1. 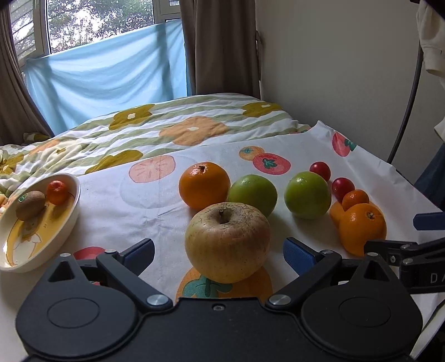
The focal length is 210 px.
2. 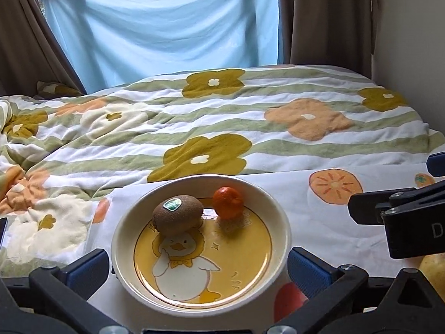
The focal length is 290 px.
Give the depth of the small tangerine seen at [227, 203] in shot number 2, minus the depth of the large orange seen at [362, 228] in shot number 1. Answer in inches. 6.5 in
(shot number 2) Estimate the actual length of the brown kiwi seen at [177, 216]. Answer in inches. 2.4 in
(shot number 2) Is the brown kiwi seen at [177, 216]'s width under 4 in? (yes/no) yes
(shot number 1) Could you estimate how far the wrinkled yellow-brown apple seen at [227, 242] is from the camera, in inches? 5.5 in
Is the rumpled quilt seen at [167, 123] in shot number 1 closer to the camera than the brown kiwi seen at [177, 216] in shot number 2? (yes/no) no
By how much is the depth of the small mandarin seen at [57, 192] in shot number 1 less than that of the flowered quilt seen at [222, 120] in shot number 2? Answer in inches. 26.2 in
